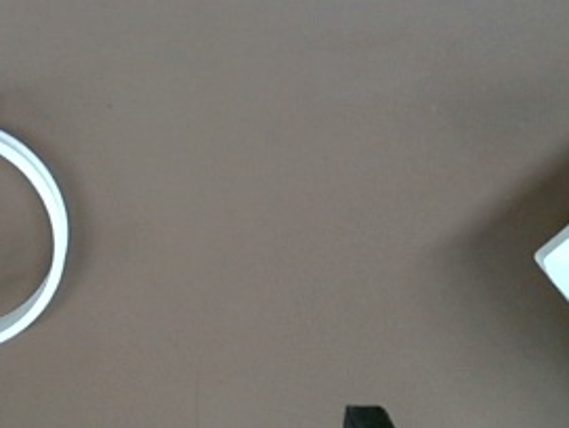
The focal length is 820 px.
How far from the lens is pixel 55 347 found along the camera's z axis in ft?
1.884

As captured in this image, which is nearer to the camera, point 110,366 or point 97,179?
point 97,179

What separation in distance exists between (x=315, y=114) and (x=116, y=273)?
6.92 inches

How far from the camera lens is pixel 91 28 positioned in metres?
0.507

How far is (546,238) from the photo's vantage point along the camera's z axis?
613 millimetres

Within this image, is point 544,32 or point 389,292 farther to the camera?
point 389,292

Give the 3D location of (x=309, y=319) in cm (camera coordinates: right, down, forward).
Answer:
(1.6, 7.4, 60.2)

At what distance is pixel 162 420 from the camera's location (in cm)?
60.7

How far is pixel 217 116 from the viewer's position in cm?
54.2

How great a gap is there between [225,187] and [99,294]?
0.116 metres

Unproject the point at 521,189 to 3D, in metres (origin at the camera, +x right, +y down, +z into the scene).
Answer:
(0.162, -0.019, 0.598)

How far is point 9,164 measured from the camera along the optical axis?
0.526m

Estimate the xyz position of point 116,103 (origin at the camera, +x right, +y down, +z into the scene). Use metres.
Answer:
(-0.111, -0.073, 0.526)

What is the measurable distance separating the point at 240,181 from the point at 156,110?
0.250 ft

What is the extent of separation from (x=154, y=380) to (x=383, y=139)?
9.30 inches

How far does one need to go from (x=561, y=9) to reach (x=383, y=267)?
21.2 centimetres

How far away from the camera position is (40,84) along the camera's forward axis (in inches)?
20.19

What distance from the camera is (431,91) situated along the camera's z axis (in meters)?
0.563

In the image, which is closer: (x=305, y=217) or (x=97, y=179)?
(x=97, y=179)

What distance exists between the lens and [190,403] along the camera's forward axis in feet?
1.991

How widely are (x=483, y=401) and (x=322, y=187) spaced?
0.210 m
